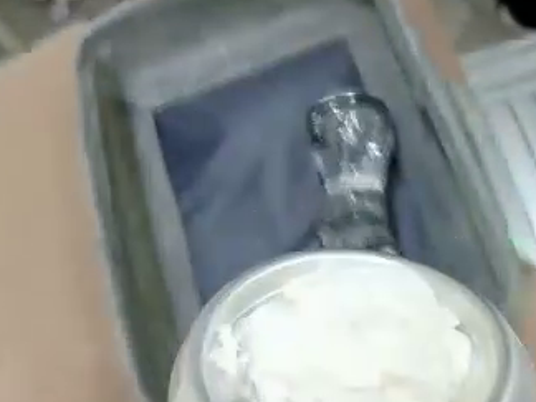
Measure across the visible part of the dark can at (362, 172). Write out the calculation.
Actual size ~ 4.6 cm
Endpoints: (317, 174), (389, 172)
Apparent size = sqrt((389 - 317)**2 + (174 - 172)**2) = 72 px
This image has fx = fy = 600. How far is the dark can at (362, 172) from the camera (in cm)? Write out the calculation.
Distance = focal length * actual size / apparent size = 600 * 4.6 / 72 = 38.3 cm
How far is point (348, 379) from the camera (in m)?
0.092
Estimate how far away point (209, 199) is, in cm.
42.8
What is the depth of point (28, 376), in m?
0.428
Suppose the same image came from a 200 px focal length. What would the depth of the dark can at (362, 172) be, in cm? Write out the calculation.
Distance = focal length * actual size / apparent size = 200 * 4.6 / 72 = 12.8 cm
